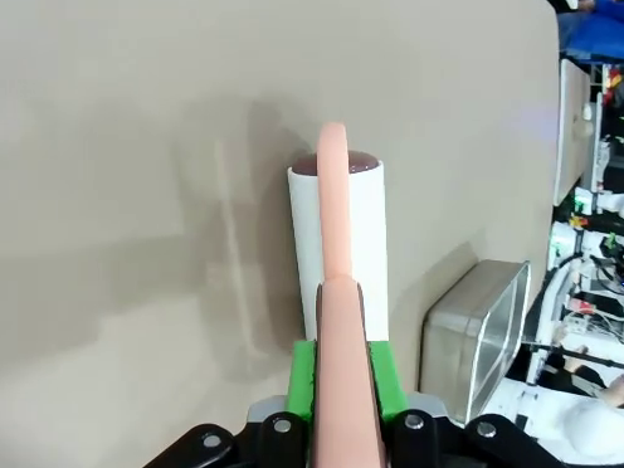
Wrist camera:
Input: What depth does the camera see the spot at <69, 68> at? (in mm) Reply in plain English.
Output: Close to 129 mm.
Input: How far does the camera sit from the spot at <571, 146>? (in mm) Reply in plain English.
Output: Roughly 1823 mm.
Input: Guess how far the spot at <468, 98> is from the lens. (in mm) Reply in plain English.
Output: Depth: 399 mm.
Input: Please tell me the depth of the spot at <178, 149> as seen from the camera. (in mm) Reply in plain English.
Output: About 170 mm from the camera.
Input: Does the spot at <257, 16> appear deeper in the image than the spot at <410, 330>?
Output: no
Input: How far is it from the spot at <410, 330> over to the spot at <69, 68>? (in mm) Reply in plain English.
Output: ~319 mm
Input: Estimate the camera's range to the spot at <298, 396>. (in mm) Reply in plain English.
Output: 128 mm or so.
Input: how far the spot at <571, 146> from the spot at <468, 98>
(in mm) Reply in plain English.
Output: Roughly 1779 mm in a straight line.
